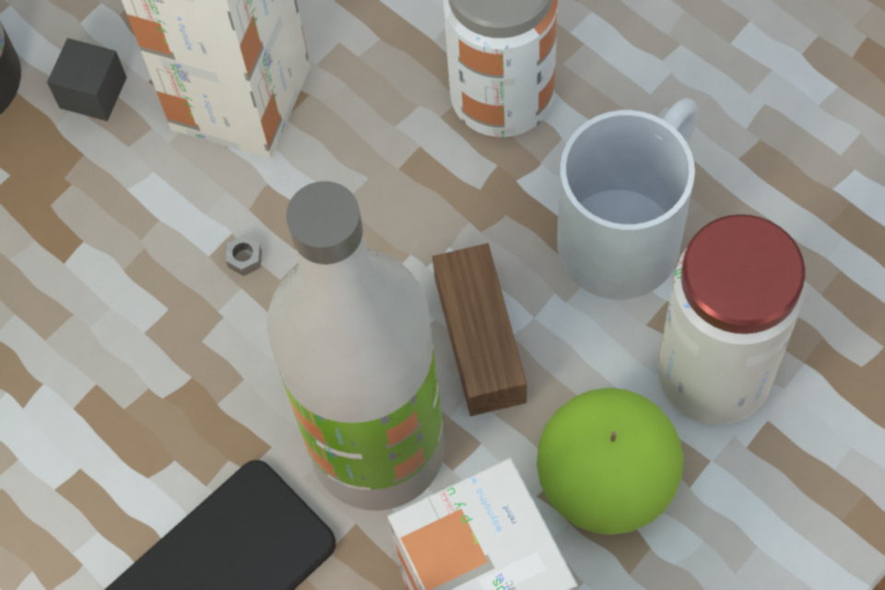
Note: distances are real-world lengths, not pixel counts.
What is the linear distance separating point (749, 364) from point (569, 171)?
0.16 metres

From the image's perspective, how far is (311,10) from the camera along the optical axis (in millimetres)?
1117

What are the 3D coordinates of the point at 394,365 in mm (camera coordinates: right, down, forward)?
(-22, 32, 813)

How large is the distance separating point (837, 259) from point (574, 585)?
0.31m

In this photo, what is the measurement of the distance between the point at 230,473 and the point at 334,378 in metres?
0.21

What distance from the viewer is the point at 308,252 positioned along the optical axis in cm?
72.8

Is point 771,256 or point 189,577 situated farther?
point 189,577

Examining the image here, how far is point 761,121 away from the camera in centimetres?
107.4

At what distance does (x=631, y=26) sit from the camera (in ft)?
3.62

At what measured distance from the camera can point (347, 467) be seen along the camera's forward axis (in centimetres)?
92.0

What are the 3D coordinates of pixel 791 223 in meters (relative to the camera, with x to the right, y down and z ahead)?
(0.205, -0.042, 1.046)

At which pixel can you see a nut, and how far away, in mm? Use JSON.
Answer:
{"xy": [239, 247], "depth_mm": 1049}

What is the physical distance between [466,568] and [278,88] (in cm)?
34.4

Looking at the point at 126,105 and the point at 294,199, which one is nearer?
the point at 294,199

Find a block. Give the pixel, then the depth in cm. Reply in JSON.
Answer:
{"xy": [479, 329], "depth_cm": 99.4}

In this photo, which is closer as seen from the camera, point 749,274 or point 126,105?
point 749,274

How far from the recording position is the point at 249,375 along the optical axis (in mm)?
1023

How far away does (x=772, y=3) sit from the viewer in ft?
3.63

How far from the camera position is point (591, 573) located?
97.0 centimetres
